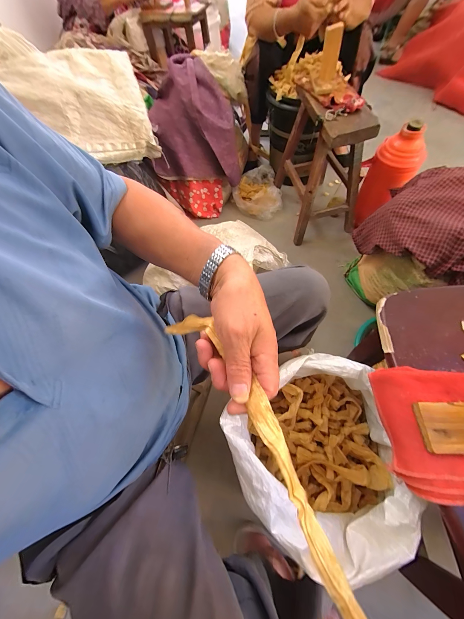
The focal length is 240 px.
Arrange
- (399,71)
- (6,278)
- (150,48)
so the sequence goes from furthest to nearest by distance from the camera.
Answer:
(399,71) > (150,48) > (6,278)

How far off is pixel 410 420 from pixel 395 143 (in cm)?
89.4

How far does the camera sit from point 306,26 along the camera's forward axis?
2.601 ft

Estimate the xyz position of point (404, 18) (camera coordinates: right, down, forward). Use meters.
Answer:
(1.244, -2.092, 1.728)

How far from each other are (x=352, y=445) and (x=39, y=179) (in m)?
0.630

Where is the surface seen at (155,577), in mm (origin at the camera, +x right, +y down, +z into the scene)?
(-82, 290, 259)

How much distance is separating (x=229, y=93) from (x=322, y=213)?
0.609 m

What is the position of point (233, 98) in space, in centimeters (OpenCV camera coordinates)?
(0.7, -86.4, 98.3)

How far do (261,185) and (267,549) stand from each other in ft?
4.376

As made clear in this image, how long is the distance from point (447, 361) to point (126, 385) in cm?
45.7

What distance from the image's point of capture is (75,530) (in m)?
0.290

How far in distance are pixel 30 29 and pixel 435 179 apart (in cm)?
239.7

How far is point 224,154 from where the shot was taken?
989 mm

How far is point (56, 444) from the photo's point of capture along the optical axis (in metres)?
0.199

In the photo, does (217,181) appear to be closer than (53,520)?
No

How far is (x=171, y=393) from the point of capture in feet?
1.057

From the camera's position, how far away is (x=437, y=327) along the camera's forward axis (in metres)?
0.395

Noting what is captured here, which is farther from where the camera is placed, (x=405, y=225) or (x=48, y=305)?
(x=405, y=225)

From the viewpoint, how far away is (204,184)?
1.096 m

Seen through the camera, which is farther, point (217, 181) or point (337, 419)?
point (217, 181)

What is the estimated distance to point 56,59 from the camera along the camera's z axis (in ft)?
2.258

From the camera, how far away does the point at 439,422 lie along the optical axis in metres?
0.313

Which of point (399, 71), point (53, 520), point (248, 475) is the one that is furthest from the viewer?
point (399, 71)
